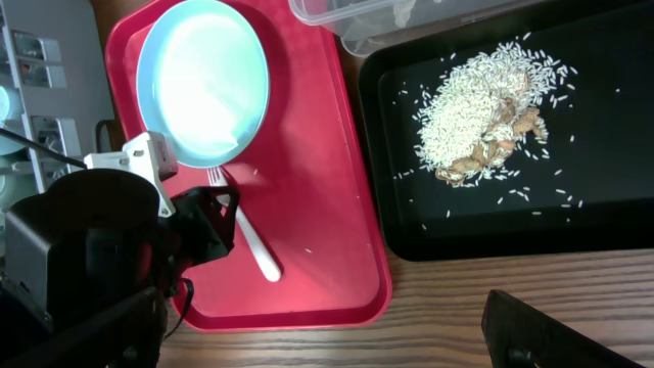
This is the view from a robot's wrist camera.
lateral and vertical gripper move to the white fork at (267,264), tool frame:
Left: 7 centimetres; down: 17 centimetres
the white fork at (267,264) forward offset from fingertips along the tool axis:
24 centimetres
